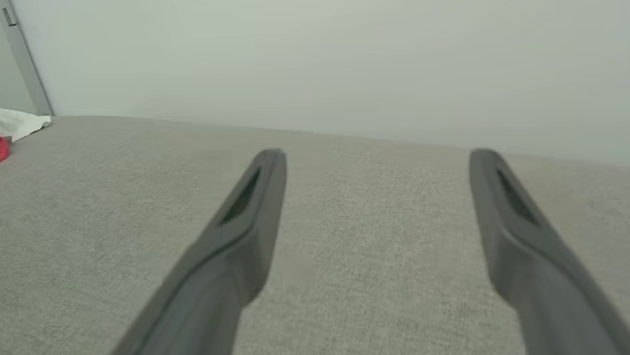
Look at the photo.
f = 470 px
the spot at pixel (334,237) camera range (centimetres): 34.2
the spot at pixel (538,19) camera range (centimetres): 53.3
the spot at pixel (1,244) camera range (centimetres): 39.1
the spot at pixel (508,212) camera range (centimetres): 8.2
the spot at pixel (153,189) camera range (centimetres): 43.6
